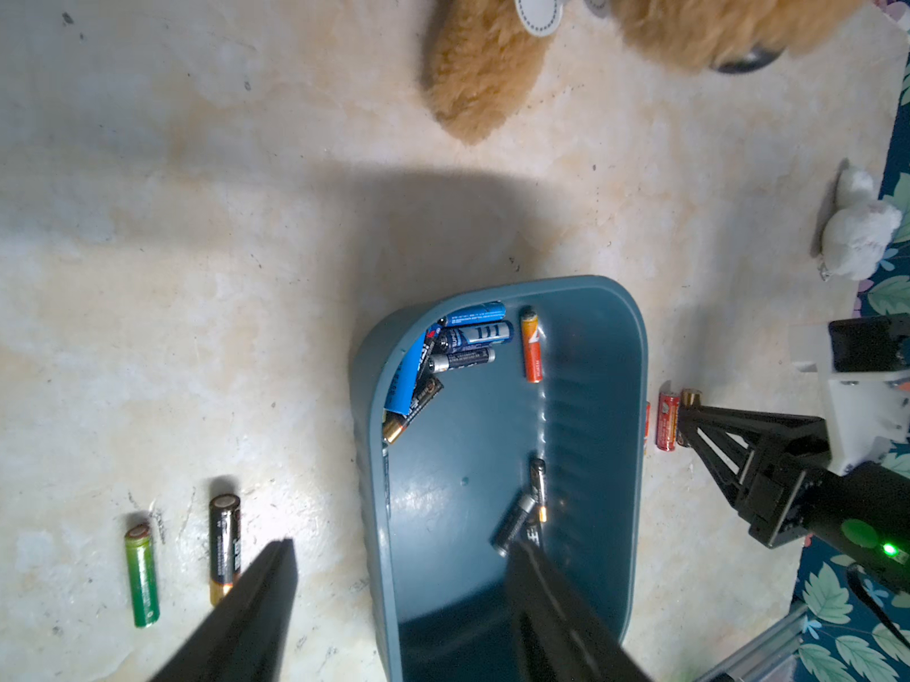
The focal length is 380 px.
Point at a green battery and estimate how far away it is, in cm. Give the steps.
Position in the image: (141, 576)
Edges: (136, 525), (148, 625)
Size in the image = √((148 − 136)² + (625 − 525)²) = 101 px
Physical size ≈ 4.5 cm
Distance from the camera = focal length × physical size ÷ size in the image = 380 × 4.5 ÷ 101 = 16.9 cm
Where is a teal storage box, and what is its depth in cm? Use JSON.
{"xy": [470, 461], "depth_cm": 24.7}
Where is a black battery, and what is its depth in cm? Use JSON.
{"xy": [224, 546], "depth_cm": 17.9}
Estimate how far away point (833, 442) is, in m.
0.225
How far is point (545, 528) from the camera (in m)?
0.280
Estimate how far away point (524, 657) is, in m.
0.084
